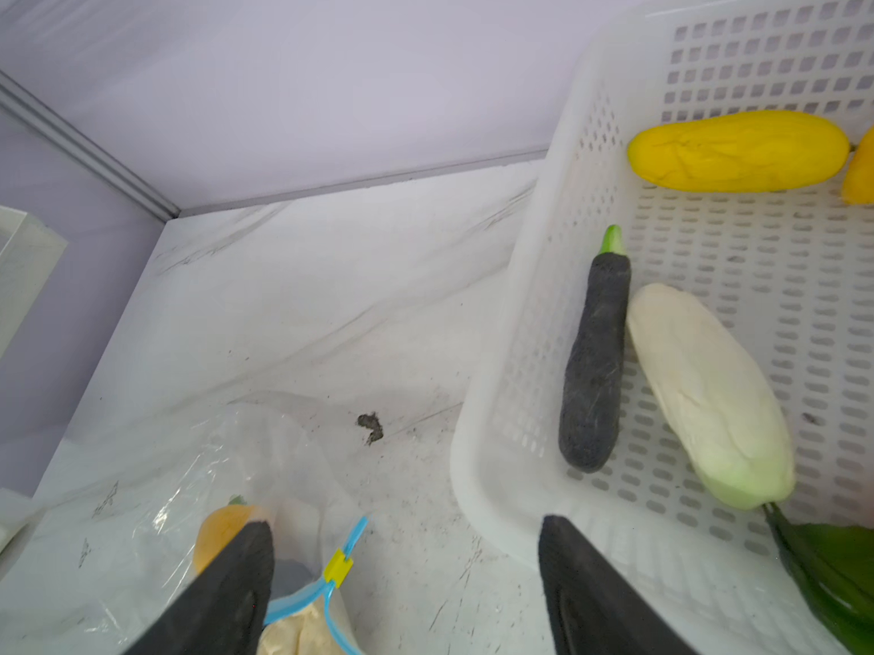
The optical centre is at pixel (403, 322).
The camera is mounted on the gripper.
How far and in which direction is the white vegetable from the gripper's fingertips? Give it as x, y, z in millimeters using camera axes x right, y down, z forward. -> (175, -11, 119)
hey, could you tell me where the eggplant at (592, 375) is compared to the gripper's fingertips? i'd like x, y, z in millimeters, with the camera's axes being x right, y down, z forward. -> (127, -15, 158)
